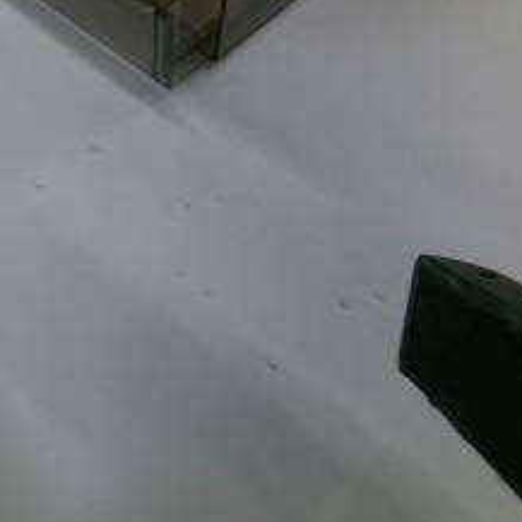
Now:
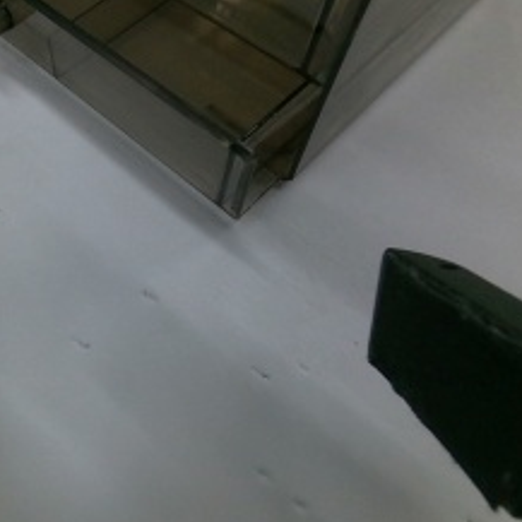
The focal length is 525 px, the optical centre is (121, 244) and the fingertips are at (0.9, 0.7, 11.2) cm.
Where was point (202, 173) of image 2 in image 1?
[138, 48]
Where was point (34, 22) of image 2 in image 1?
out of view
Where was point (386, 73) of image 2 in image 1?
out of view
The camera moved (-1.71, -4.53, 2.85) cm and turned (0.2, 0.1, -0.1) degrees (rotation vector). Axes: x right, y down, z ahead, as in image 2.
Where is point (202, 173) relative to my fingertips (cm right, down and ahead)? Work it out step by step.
In image 1: (138, 48)
Lens distortion: small
With the camera's turn undone = (138, 48) rotated by (-0.2, -0.1, 0.1) degrees = (137, 50)
Disparity in y = 50 - 173 = -123 px
Pixels from centre = 50 - 244 = -194 px
Depth = (focal length * move down - pixels from centre * move ahead) / disparity = (525 * (-4.53) - (-194) * 2.85) / (-123) = (-2378.25 - (-552.9)) / (-123) = -1825.35 / (-123) = 14.8 cm
Right of the camera = (x - centre x) * depth / focal length = (202 - 121) * 14.8 / 525 = 2.3 cm
Down from the camera = (y - centre y) * depth / focal length = (173 - 244) * 14.8 / 525 = -2.0 cm
Offset = (right, down, depth) - fingertips = (2.3, -2.0, 14.8) - (0.9, 0.7, 11.2) = (1.4, -2.7, 3.6) cm
Would the fingertips close on that exact spot? no
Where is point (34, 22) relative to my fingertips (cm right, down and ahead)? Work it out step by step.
In image 1: out of view, so can't triangulate
Depth ≈ 17.6 cm
Right of the camera = (x - centre x) * depth / focal length = (34 - 121) * 17.6 / 525 = -2.9 cm
Down from the camera = (y - centre y) * depth / focal length = (22 - 244) * 17.6 / 525 = -7.4 cm
Offset = (right, down, depth) - fingertips = (-2.9, -7.4, 17.6) - (0.9, 0.7, 11.2) = (-3.8, -8.1, 6.4) cm
Would the fingertips close on that exact spot? no
